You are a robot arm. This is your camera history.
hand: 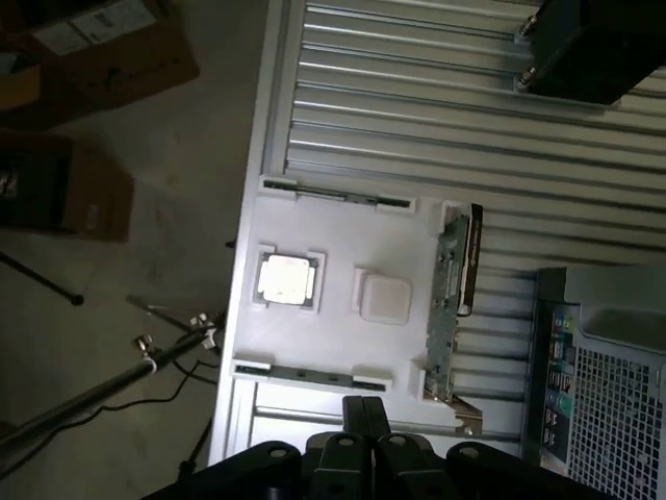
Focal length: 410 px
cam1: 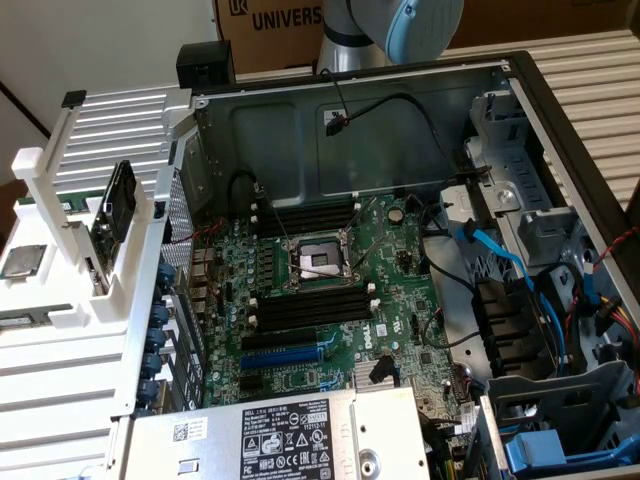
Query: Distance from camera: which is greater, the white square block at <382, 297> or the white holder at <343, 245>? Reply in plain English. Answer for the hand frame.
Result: The white holder is farther.
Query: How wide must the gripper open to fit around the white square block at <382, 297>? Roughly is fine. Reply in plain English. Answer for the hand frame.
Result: Just about 0.03 meters.
